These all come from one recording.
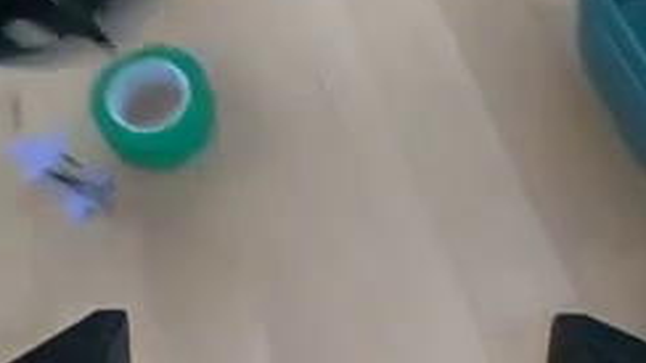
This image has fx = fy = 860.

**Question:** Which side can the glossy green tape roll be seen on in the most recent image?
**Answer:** left

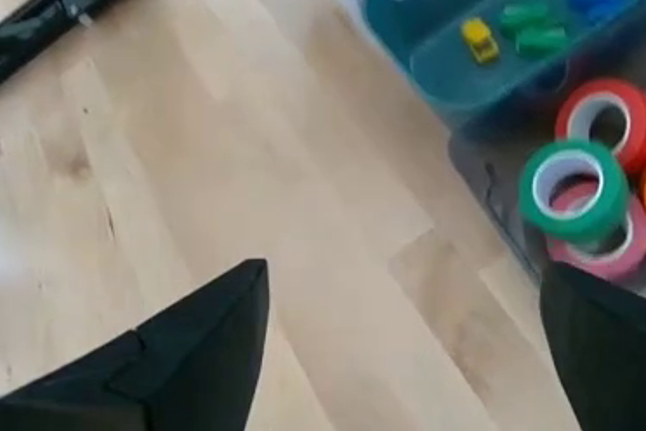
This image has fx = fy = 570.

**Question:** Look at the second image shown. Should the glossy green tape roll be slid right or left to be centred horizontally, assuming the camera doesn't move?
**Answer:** left

